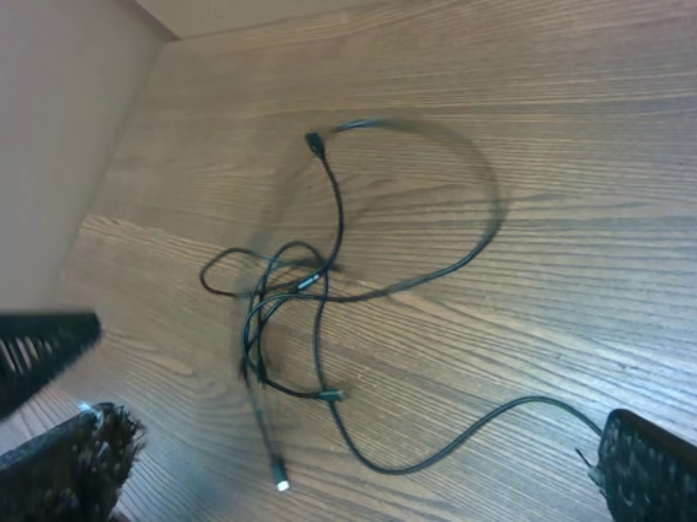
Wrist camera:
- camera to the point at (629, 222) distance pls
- It's roughly 37.3 cm from the lens.
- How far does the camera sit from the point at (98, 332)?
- It's 26.3 cm away.
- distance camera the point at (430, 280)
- It's roughly 46.1 cm from the lens.
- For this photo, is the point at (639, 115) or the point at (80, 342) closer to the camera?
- The closer one is the point at (80, 342).
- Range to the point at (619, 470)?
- I'd say 8.6 cm.
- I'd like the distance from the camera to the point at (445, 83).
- I'd estimate 52.6 cm.
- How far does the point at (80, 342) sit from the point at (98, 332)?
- Approximately 1.0 cm.
